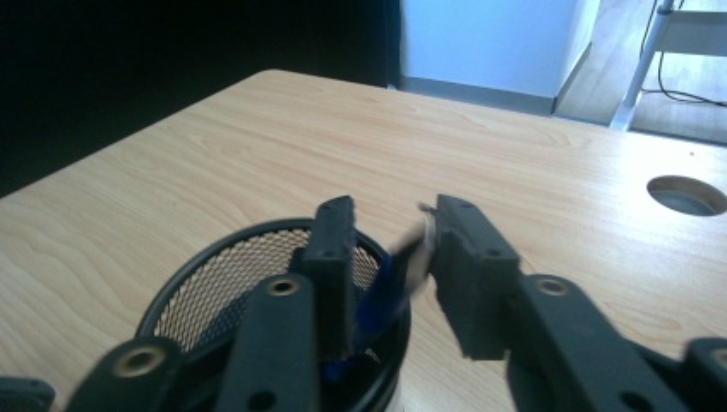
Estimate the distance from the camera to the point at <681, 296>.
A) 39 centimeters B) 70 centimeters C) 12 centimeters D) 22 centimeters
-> D
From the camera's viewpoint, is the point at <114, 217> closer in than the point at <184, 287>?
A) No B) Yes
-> A
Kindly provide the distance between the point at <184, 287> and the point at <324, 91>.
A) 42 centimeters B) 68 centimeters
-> A
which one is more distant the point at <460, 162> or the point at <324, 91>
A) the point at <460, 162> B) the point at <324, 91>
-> B
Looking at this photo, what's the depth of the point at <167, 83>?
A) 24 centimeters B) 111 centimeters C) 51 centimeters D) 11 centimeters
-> B
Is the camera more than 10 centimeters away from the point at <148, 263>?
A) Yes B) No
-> A
